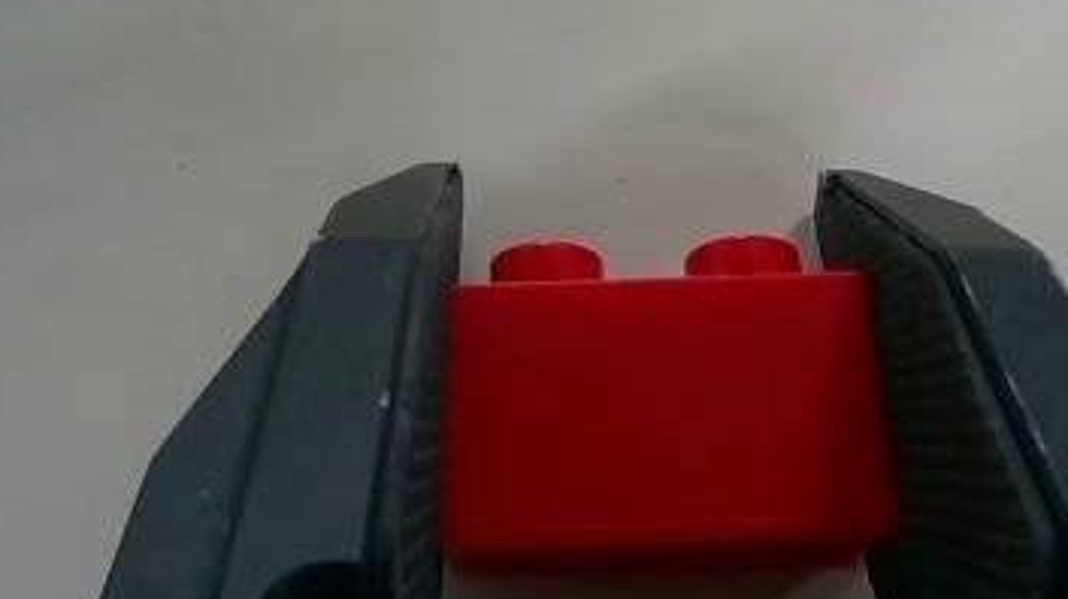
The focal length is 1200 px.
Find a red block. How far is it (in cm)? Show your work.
Pixel: (670, 409)
Opposite edges: (668, 276), (668, 570)
Apparent size = 570 - 276 = 294 px
True size ≈ 2.2 cm
Distance = focal length * true size / apparent size = 1200 * 2.2 / 294 = 9.0 cm
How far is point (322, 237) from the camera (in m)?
0.085
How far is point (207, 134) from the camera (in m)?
0.112
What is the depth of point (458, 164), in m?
0.109
